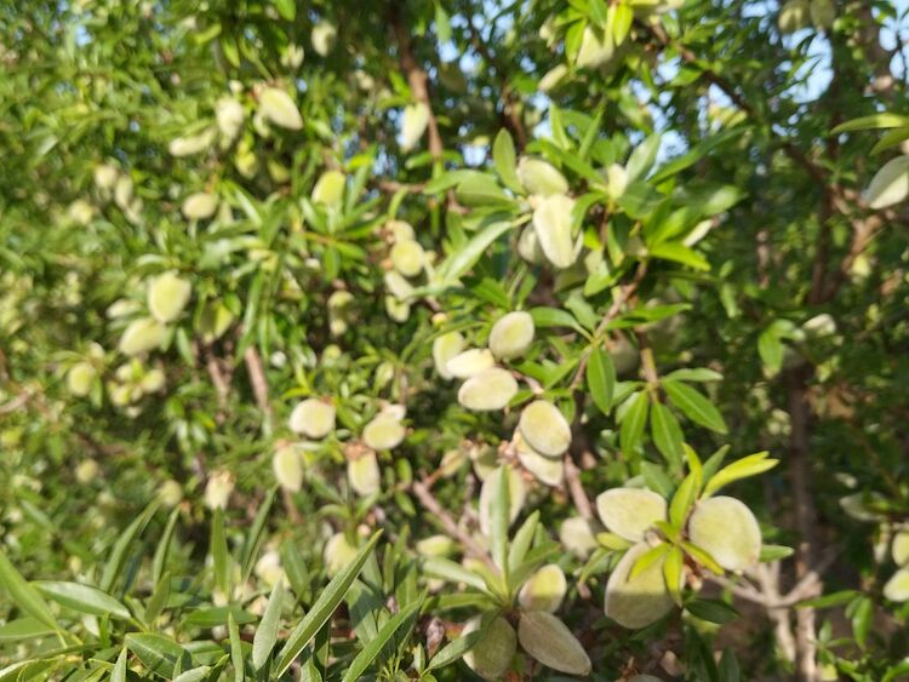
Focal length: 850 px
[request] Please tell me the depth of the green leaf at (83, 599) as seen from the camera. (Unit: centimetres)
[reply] 32.7 centimetres
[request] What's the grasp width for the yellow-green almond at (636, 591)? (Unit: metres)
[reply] 0.027 metres
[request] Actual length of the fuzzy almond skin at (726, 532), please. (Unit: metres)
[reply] 0.035 metres
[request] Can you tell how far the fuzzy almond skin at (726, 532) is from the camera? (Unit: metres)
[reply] 0.358 metres
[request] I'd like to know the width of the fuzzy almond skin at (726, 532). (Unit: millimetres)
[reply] 25 millimetres
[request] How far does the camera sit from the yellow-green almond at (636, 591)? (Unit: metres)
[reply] 0.356 metres
